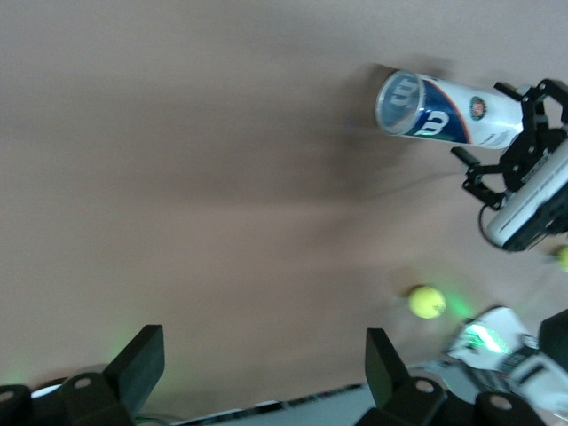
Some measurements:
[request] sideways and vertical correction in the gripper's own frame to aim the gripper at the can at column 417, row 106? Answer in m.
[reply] 0.15 to the right / 0.16 up
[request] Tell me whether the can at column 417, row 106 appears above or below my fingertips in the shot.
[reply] above
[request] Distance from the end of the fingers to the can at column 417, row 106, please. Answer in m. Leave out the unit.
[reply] 0.32
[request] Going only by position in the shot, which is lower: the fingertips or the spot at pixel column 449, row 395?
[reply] the spot at pixel column 449, row 395
